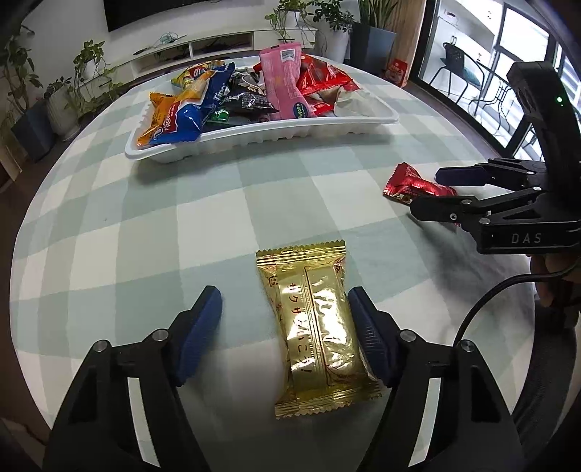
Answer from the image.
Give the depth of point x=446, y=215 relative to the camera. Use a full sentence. Point x=446, y=215 lies at roughly 0.127 metres from the camera.
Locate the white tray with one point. x=254, y=138
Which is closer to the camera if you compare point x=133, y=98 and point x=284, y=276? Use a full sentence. For point x=133, y=98 versus point x=284, y=276, closer to the camera is point x=284, y=276.
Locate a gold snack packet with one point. x=316, y=334
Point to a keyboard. I don't see a keyboard.
